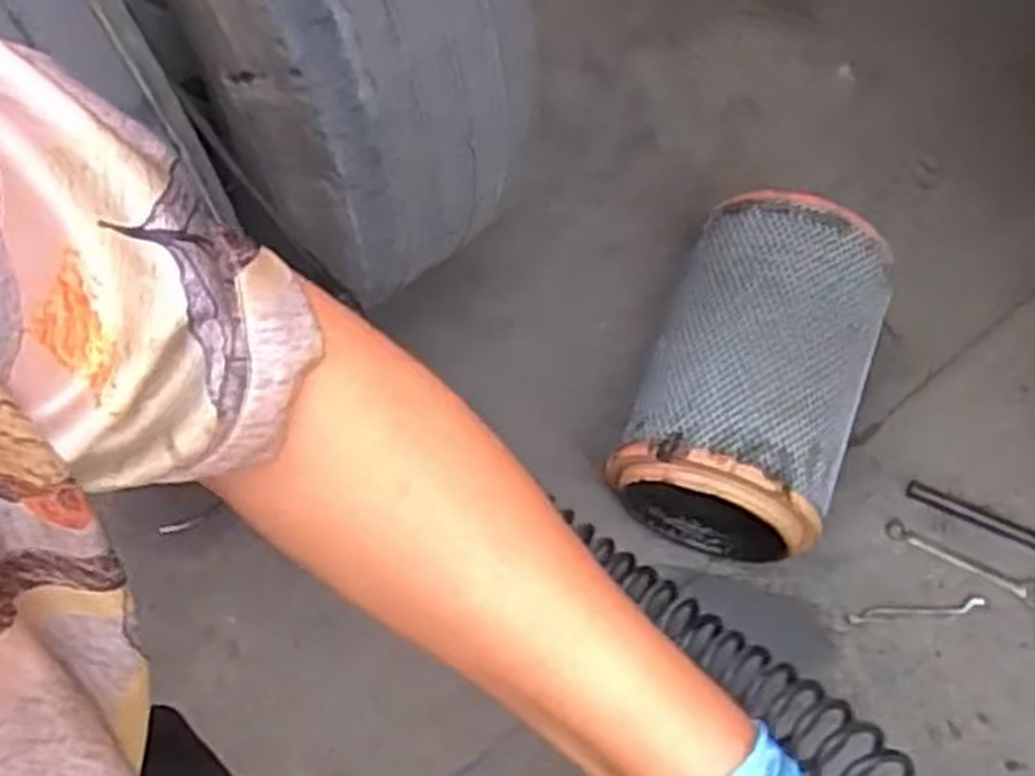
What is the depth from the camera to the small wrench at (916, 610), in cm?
137.3
